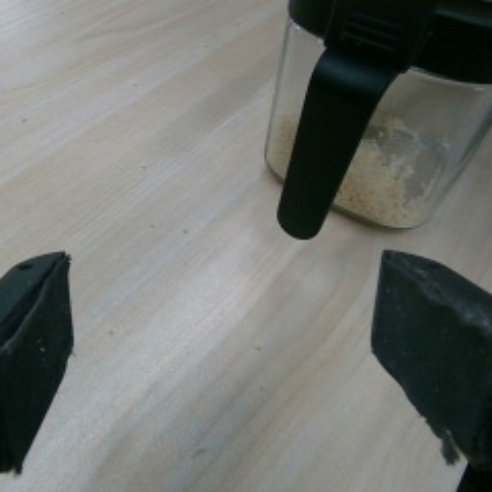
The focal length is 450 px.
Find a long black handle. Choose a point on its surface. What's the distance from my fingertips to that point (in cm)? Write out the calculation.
Where the fingertips would meet: pixel (229, 271), depth ≈ 11.2 cm
Long black handle: pixel (349, 80), depth ≈ 11.4 cm
Ahead = object depth - fingertip depth = 11.4 - 11.2 = 0.2 cm
Right of the fingertips ≈ 3.1 cm
Down from the fingertips ≈ -4.9 cm
Straight-line distance = √(ahead² + right² + down²) = √(0.2² + 3.1² + (-4.9)²) = 5.8 cm
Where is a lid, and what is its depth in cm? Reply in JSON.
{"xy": [488, 35], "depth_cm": 11.0}
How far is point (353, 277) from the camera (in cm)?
16.4
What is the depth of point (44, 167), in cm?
19.7
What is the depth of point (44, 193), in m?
0.187
